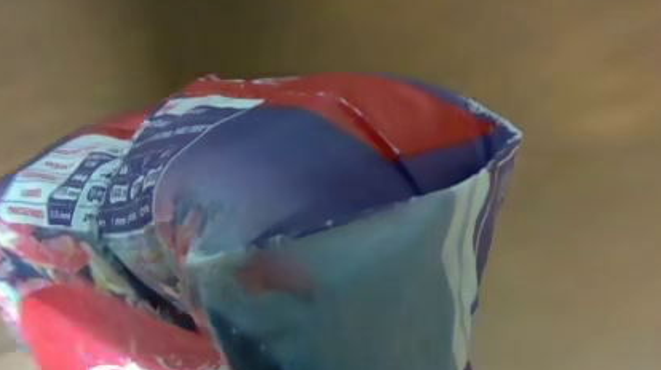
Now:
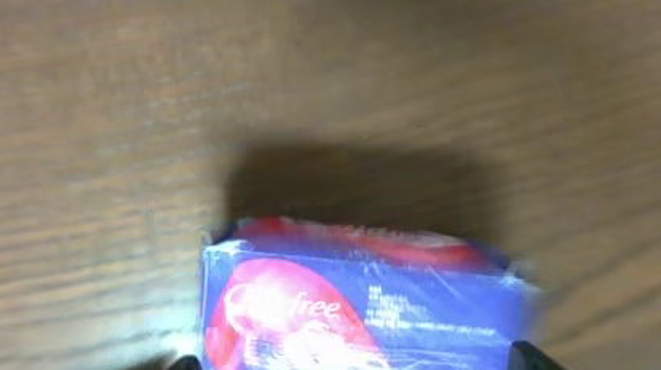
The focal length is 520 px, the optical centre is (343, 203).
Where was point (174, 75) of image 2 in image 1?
out of view
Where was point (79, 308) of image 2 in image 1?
out of view
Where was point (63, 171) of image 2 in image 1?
out of view
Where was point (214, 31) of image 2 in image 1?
out of view
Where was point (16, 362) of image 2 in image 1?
out of view
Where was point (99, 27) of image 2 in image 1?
out of view
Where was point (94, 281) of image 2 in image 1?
out of view
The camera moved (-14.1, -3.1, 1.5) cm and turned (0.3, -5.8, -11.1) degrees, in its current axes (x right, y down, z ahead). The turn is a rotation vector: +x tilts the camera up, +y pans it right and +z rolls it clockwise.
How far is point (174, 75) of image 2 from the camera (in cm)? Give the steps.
Same point in image 1: out of view, so can't triangulate
Depth ≈ 22.2 cm
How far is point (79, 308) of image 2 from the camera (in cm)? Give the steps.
Same point in image 1: out of view, so can't triangulate
Depth ≈ 23.0 cm
